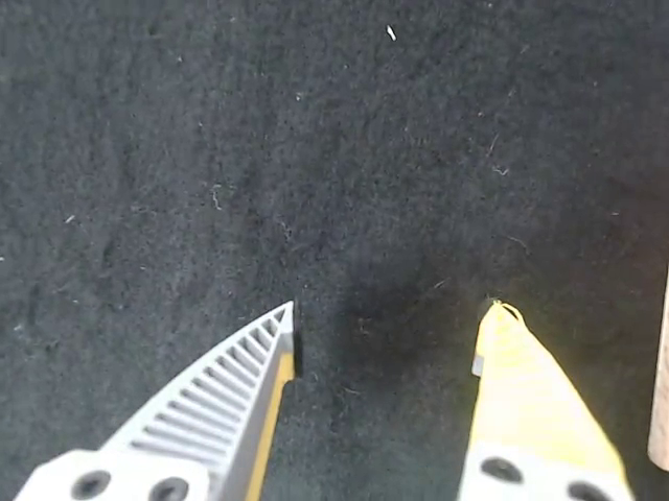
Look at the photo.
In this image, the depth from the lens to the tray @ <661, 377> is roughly 13 cm.
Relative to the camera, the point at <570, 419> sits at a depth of 9 cm.
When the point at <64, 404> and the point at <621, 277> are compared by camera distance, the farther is the point at <64, 404>.
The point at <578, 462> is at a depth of 8 cm.
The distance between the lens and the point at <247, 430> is 9 cm.
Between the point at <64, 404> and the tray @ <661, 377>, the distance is 18 cm.
